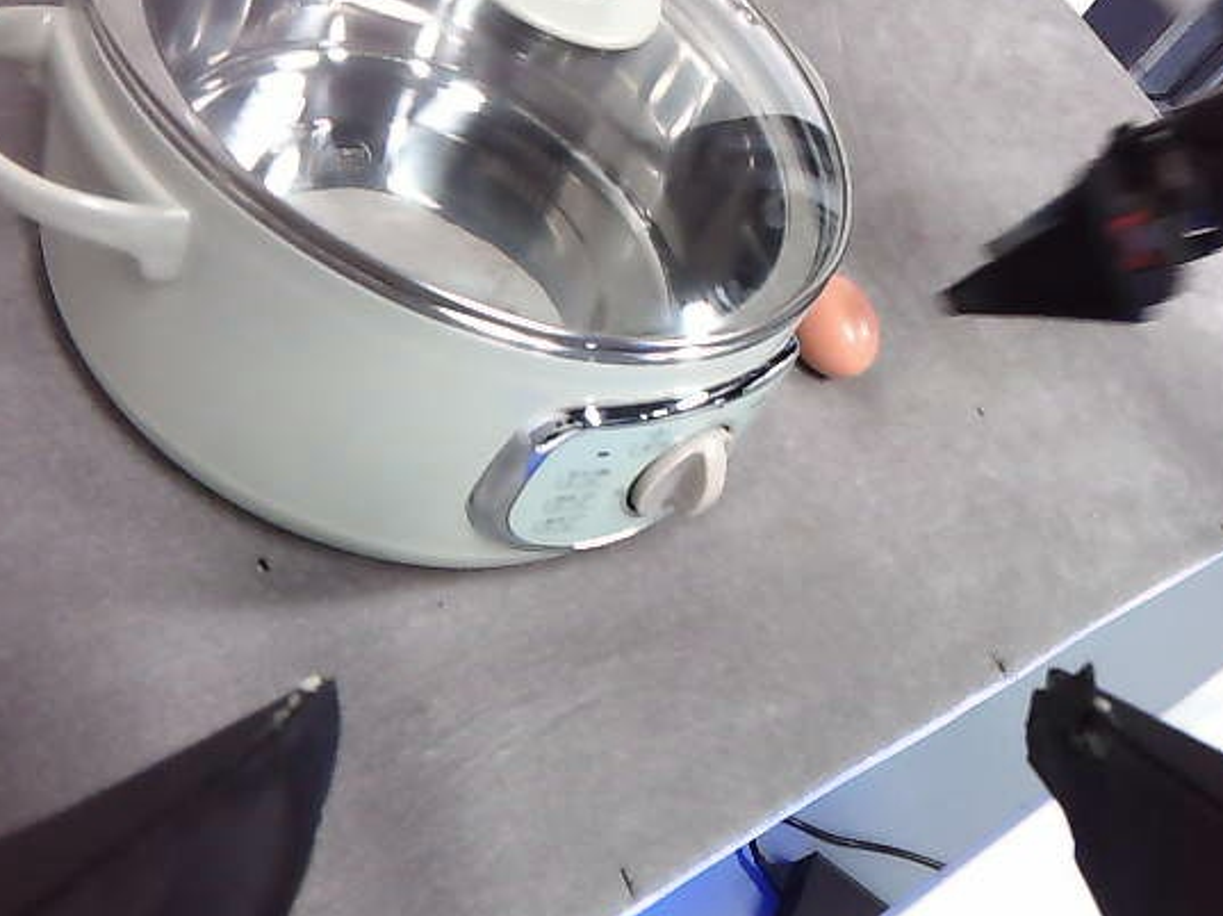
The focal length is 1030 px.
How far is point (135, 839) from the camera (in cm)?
9.0
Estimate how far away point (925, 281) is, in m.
0.630
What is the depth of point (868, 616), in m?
0.459
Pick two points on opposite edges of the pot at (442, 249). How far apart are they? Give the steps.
Actual size ≈ 24.4 cm
Edges: (46, 259), (839, 259)
Size in pixels = 839 − 46 = 793 px
